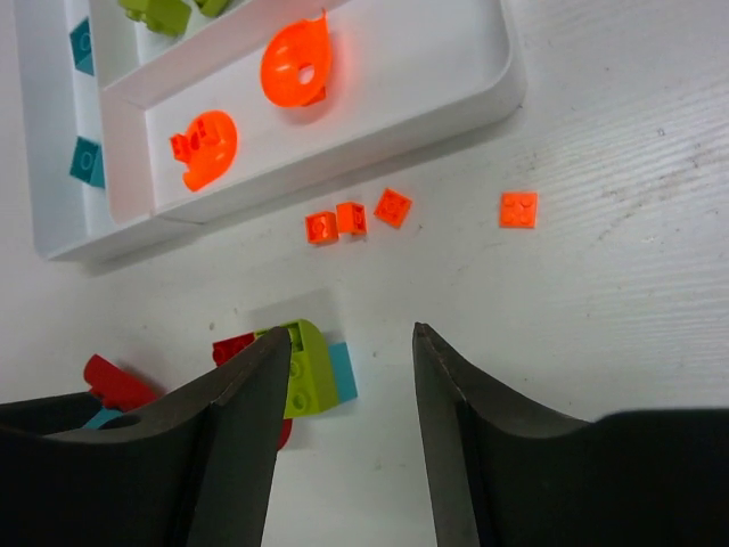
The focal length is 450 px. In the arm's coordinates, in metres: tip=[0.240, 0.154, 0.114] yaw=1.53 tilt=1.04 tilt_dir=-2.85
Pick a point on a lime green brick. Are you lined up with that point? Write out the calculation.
Lime green brick: at (312, 386)
Going straight down, the gripper lands at: (445, 327)
Offset right in the picture: about -0.054 m
Offset up in the picture: about -0.028 m
Picture right, in the arm's axes = (cos(yaw), sin(yaw)) = (cos(1.53), sin(1.53)) = (0.041, 0.999)
Picture up, in the arm's axes = (-sin(yaw), cos(yaw)) = (-0.999, 0.041)
Move = offset right * picture right + offset up * picture up = -0.054 * (0.041, 0.999) + (-0.028) * (-0.999, 0.041) = (0.026, -0.055) m
Goal = tip + move = (0.240, 0.154) + (0.026, -0.055) = (0.266, 0.099) m
Distance to move = sqrt(0.026^2 + (-0.055)^2) = 0.061 m
Lined up (within 0.02 m)? 0.061 >= 0.02, so no
